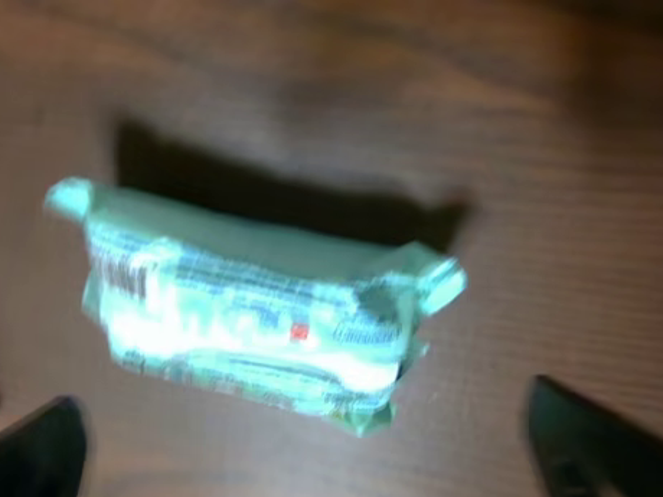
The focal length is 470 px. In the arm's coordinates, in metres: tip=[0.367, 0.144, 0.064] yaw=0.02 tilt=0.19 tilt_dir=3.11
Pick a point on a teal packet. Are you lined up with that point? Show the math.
Teal packet: pixel (264, 311)
Where the gripper would land: (324, 316)
Offset right in the picture ≈ -0.018 m
Offset up in the picture ≈ -0.001 m
Picture right, in the arm's axes = (cos(yaw), sin(yaw)) = (cos(0.02), sin(0.02)) = (1.000, 0.020)
Picture up, in the arm's axes = (-sin(yaw), cos(yaw)) = (-0.020, 1.000)
Move = offset right × picture right + offset up × picture up = -0.018 × (1.000, 0.020) + (-0.001) × (-0.020, 1.000) = (-0.018, -0.001) m
Target = tip + move = (0.367, 0.144) + (-0.018, -0.001) = (0.349, 0.143) m
Distance to move = √((-0.018)² + (-0.001)²) = 0.018 m
Lined up (within 0.02 m)? 0.018 < 0.02, so yes
